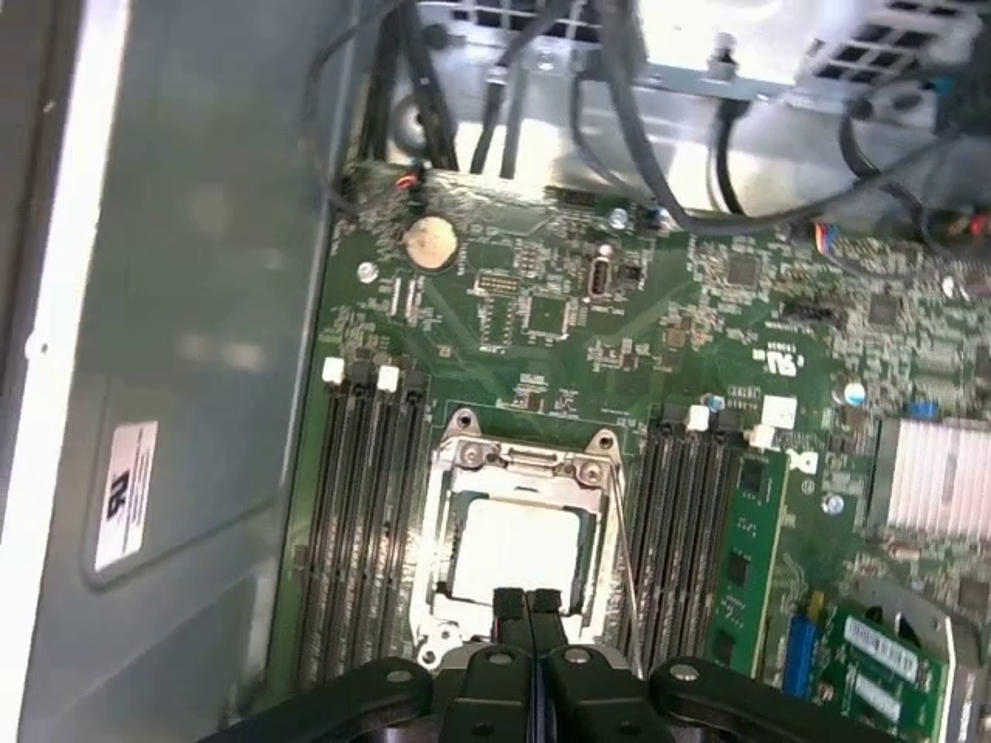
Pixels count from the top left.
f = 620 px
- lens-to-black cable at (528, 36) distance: 24 cm
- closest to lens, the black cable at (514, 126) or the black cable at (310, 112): the black cable at (310, 112)
